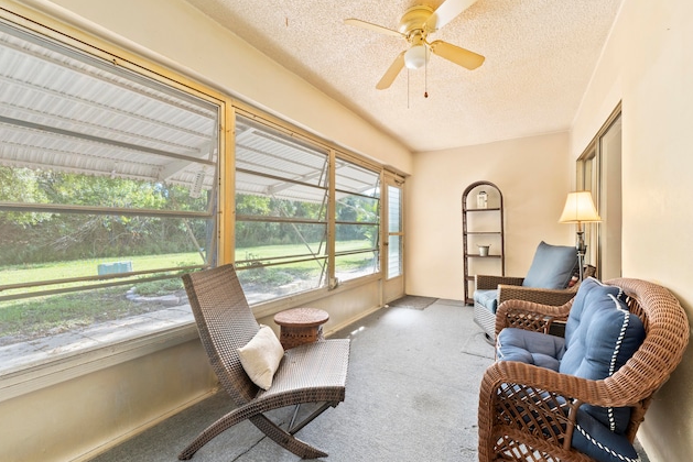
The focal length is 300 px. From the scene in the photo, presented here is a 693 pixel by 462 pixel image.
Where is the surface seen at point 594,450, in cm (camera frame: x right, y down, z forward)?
(86, 76, 106)

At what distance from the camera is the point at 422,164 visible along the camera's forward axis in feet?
17.3

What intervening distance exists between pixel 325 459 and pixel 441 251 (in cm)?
402

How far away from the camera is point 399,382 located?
233 centimetres

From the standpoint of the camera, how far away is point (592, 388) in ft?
3.47

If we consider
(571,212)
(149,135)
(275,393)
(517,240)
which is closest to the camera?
(275,393)

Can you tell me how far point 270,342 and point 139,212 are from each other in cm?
110

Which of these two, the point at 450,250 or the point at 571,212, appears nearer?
the point at 571,212

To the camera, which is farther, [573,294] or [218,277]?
[573,294]

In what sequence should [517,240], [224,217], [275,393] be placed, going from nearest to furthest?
[275,393] → [224,217] → [517,240]

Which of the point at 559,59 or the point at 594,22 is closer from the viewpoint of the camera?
the point at 594,22

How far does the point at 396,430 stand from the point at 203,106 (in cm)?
247

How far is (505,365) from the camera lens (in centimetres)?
120

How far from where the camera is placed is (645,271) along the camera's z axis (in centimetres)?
155

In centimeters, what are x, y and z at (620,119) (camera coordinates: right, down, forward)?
(193, -79, 215)

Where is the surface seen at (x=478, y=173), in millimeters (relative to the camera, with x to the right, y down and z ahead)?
(2075, -911, 4801)

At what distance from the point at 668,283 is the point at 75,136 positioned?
2.88 m

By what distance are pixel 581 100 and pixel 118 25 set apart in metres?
4.09

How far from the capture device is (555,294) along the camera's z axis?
2.37m

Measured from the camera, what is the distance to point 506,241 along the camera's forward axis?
4610 millimetres

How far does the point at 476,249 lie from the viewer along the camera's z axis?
4.82m

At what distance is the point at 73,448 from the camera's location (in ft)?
4.98

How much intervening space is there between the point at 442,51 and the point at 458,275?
372 cm
